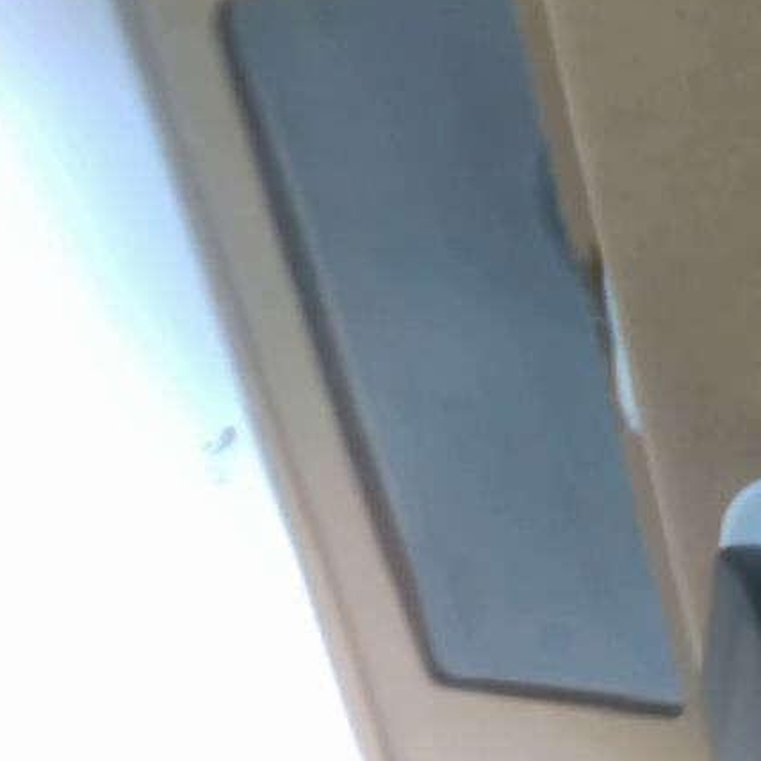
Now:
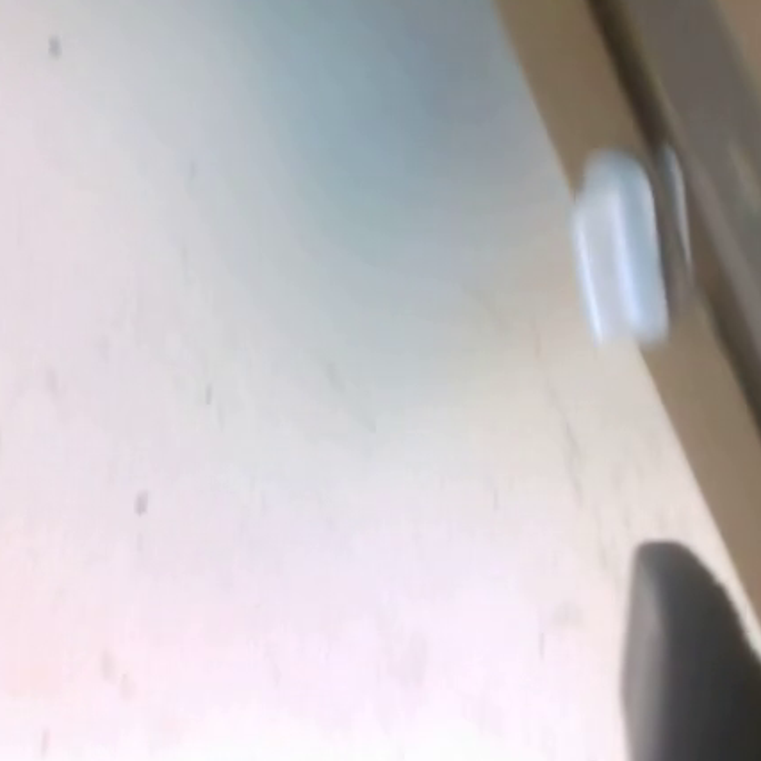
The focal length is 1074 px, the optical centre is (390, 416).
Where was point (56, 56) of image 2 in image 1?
out of view
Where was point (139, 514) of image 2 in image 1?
out of view
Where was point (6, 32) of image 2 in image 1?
out of view
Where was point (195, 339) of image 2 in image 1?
out of view
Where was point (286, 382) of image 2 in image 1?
out of view
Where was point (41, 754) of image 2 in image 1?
out of view
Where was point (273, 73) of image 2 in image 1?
out of view
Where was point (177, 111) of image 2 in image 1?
out of view
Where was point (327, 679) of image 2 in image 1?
out of view
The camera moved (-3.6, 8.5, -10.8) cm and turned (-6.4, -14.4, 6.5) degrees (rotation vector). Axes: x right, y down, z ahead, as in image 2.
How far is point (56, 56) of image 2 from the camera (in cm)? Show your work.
Same point in image 1: out of view, so can't triangulate
Estimated depth ≈ 29.1 cm
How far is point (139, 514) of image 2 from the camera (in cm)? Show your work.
Same point in image 1: out of view, so can't triangulate
Estimated depth ≈ 29.6 cm
